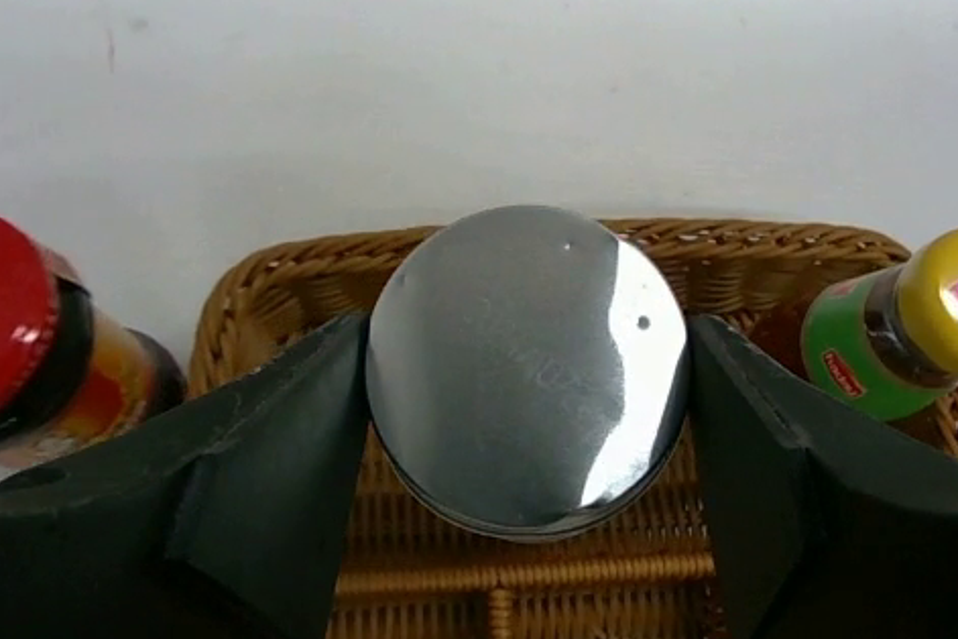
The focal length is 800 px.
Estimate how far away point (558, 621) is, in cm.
31.0
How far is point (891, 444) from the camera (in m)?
0.08
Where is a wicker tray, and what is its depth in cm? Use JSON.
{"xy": [454, 625], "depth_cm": 30.5}
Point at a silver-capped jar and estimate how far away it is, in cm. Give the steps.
Location: (525, 355)
Endpoints: (525, 206), (525, 538)
Span in the image = 538 - 206 = 332 px
Actual span: about 6.0 cm
Distance = focal length * actual span / span in the image = 800 * 6.0 / 332 = 14.5 cm
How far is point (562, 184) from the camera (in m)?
0.40
